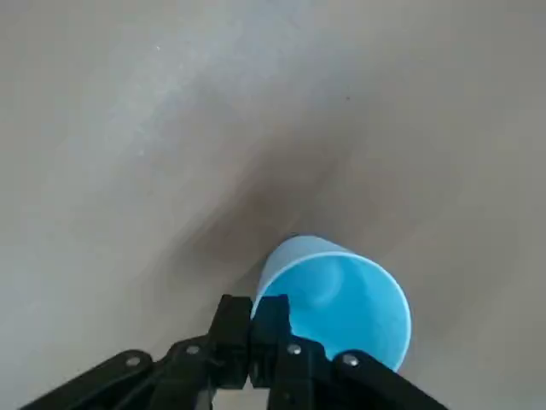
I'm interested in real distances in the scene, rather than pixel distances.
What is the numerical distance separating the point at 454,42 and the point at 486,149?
0.250ft

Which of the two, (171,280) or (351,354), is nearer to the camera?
(351,354)

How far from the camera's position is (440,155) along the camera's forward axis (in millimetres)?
226

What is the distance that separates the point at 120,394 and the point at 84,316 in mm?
162

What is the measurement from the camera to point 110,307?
0.223m

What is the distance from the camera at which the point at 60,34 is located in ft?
0.587

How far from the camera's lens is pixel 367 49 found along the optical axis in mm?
202

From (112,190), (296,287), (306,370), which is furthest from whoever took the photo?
(296,287)

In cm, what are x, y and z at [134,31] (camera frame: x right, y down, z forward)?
(-7.9, -9.9, 18.3)

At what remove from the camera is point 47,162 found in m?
0.195

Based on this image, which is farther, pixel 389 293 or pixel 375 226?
pixel 375 226

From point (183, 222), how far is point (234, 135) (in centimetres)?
6.5

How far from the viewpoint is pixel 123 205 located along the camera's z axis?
0.678 feet

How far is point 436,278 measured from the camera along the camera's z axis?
0.251 meters

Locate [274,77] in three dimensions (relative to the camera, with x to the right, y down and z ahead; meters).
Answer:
(-0.001, -0.079, 0.199)

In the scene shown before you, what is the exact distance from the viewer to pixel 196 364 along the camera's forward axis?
9.4 cm

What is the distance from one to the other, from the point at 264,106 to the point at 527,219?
0.215m

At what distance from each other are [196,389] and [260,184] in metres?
0.146

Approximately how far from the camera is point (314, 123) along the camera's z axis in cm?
20.9

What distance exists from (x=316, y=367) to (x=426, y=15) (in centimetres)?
21.1

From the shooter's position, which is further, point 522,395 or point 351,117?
point 522,395

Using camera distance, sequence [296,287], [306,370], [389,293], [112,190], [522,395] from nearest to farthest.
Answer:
[306,370] → [389,293] → [112,190] → [296,287] → [522,395]

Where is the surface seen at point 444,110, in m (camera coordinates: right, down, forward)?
(0.112, -0.065, 0.218)
